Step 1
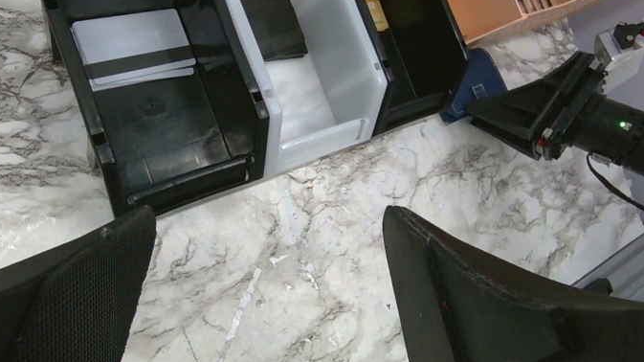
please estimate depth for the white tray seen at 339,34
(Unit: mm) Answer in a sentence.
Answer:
Its depth is about 381 mm.
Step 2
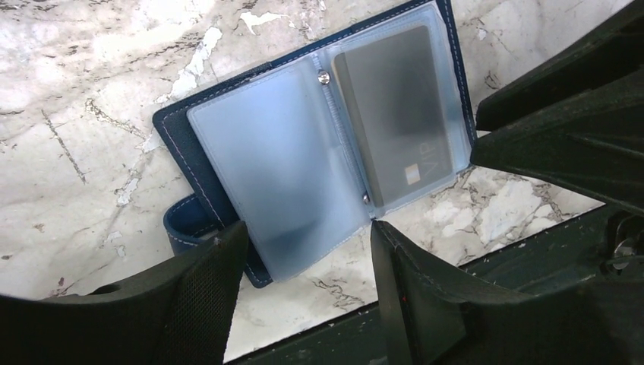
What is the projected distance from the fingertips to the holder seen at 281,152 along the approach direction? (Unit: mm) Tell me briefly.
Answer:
Roughly 32 mm ahead of the tips.
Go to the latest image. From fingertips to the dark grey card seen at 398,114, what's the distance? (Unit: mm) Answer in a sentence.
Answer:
I estimate 78 mm.
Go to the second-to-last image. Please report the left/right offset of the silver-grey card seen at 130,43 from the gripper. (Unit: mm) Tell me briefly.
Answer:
Should be 122 mm left.
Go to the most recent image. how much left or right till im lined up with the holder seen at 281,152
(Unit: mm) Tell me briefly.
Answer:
About 13 mm left, I think.
